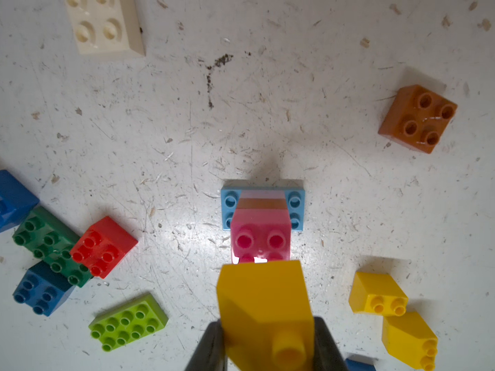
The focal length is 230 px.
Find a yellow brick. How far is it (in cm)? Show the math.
Position in the image: (379, 296)
Edges: (376, 314), (381, 274)
Apparent span = sqrt((381 - 376)^2 + (314 - 274)^2) = 40 px
True span: about 3.2 cm
Depth = focal length * true span / apparent span = 230 * 3.2 / 40 = 18.4 cm
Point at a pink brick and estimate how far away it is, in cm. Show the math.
Position in the image: (261, 228)
Edges: (230, 235), (290, 235)
Apparent span = 290 - 230 = 60 px
True span: about 3.3 cm
Depth = focal length * true span / apparent span = 230 * 3.3 / 60 = 12.7 cm
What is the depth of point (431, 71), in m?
0.166
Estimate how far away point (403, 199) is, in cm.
18.8
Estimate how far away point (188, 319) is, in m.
0.221
